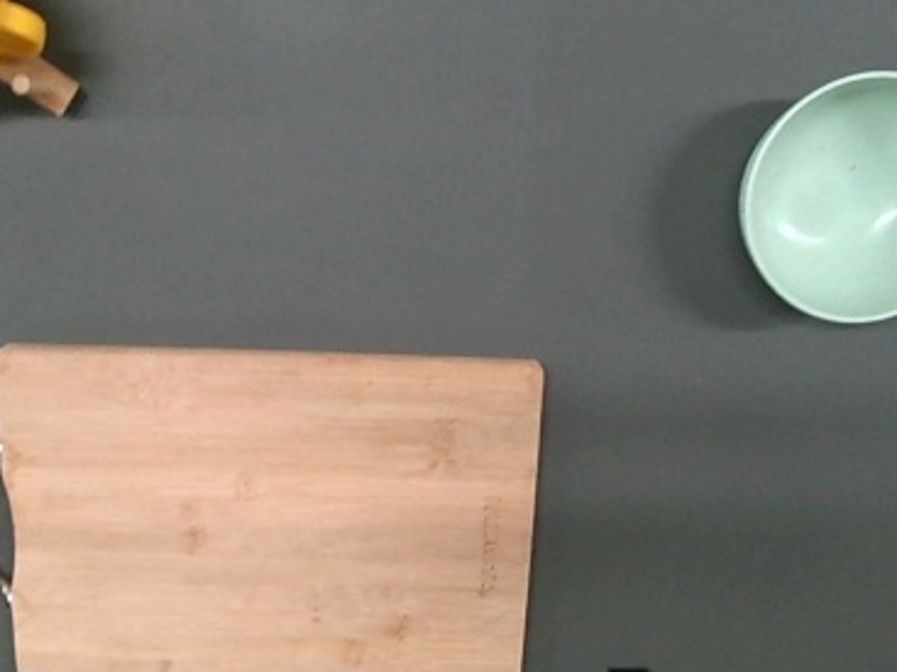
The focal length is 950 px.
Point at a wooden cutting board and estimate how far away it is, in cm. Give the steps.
Position in the image: (255, 529)
Edges: (13, 522), (531, 538)
Apparent size = sqrt((531 - 13)^2 + (538 - 522)^2) = 518 px
Real size ≈ 32.7 cm
Distance from the camera = focal length * real size / apparent size = 950 * 32.7 / 518 = 60.0 cm
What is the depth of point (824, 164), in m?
0.55
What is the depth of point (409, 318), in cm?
57.8
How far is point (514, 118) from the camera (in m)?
0.55
